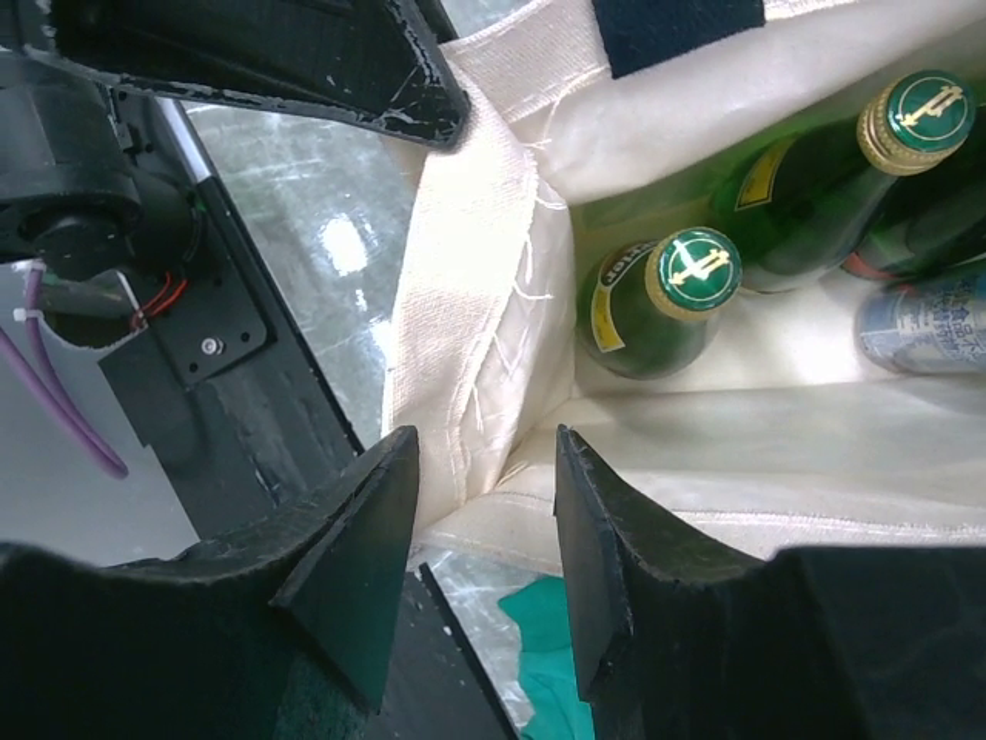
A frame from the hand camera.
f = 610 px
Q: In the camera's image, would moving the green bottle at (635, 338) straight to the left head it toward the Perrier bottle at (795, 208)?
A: no
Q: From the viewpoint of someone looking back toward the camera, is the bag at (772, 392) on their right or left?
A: left
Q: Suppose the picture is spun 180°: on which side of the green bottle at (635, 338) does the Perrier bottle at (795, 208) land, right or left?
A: left
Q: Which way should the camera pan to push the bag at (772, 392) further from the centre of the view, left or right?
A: left
